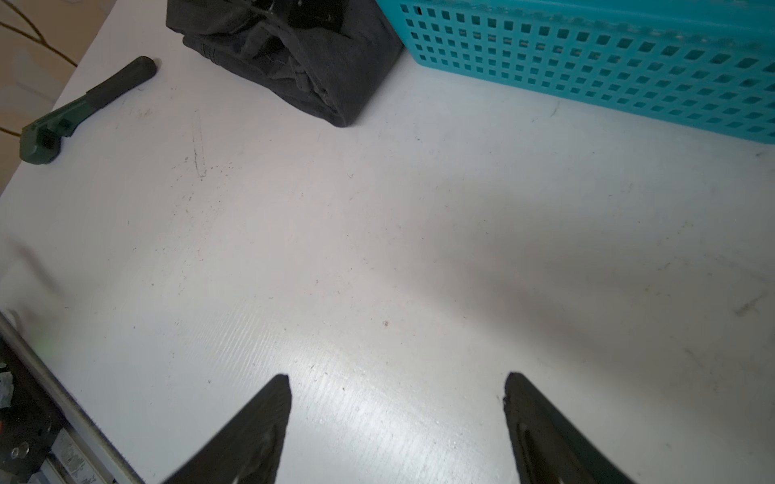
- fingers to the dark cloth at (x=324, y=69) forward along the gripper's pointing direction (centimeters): 20.3
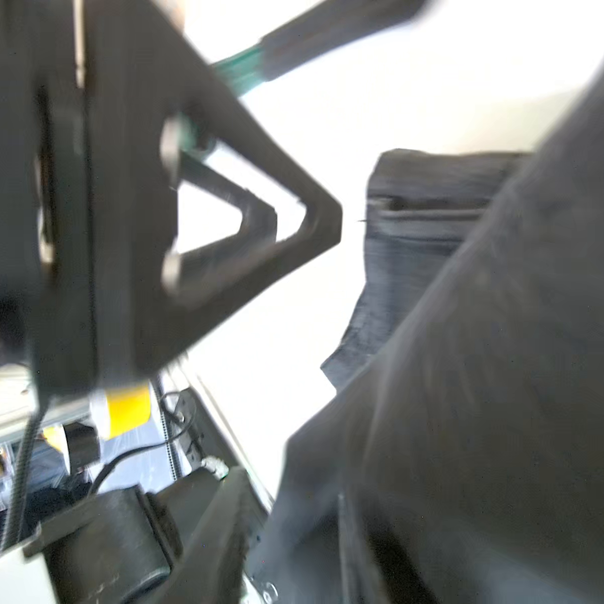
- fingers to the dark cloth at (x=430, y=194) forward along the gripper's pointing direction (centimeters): 9.5
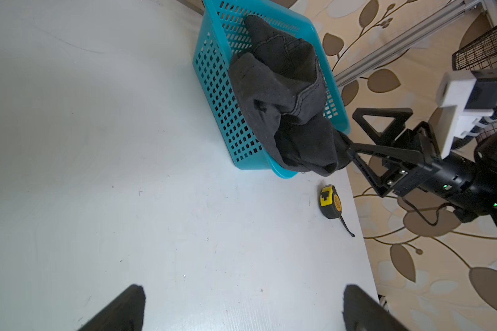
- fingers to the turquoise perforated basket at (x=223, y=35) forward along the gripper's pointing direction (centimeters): 26.0
